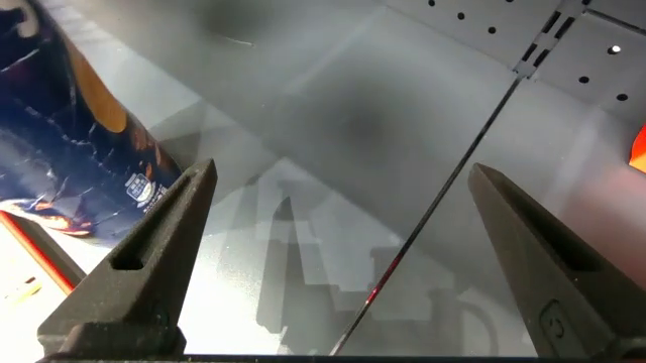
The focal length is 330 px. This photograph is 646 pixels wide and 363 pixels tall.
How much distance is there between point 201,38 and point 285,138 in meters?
0.127

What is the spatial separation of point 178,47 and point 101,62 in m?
0.062

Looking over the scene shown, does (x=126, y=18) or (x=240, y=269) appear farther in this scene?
(x=126, y=18)

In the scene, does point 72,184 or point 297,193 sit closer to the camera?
point 72,184

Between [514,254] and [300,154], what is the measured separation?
15.4 cm

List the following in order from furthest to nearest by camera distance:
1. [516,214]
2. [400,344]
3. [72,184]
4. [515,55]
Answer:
1. [515,55]
2. [400,344]
3. [72,184]
4. [516,214]

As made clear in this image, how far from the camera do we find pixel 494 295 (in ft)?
0.611

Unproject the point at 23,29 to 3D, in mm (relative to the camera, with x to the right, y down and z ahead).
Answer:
(-83, -42, 92)

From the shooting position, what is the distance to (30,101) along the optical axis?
0.326ft

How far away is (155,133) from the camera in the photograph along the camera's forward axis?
0.230m

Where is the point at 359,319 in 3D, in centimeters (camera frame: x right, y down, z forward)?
(2.1, 7.5, 17.9)

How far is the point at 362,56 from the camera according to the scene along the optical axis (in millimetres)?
261

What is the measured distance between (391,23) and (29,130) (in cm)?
25.8

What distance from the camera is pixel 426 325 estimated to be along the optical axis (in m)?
0.180

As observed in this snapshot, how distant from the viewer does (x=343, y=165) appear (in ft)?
0.724

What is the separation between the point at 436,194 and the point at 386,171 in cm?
3.5

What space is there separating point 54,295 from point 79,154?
0.349 feet

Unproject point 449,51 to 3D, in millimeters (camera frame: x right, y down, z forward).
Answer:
(103, -104, 264)

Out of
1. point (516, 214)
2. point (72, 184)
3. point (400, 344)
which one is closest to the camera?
point (516, 214)

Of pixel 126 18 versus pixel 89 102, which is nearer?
pixel 89 102

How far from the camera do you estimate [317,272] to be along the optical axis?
0.189m

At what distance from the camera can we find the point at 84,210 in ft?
0.476

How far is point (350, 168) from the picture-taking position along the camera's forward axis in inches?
8.66
